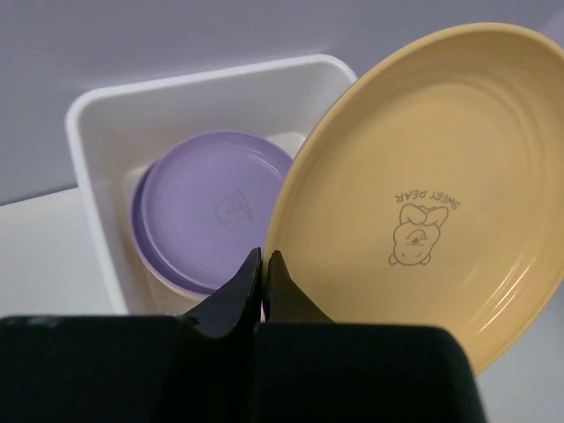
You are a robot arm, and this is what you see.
What depth does the camera see the spot at [189, 44] at in cm? Return JSON.
Answer:
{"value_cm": 35.6}
depth check: the spot at [50, 226] vs the spot at [184, 268], which is farther
Return JSON.
Answer:
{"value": "spot at [50, 226]"}
How far does the spot at [59, 294] lie from the point of view of this shot in cm? Return JSON.
Answer:
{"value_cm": 43.3}
